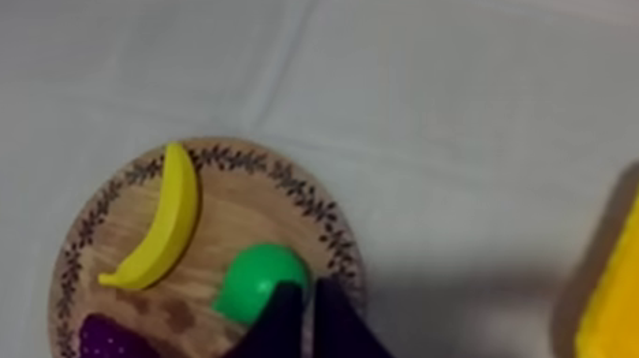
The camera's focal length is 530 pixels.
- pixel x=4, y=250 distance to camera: 52cm
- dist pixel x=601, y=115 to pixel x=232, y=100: 35cm
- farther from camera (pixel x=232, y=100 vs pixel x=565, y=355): Pixel x=232, y=100
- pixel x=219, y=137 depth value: 50cm
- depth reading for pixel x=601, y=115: 43cm
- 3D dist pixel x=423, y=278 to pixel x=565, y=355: 13cm
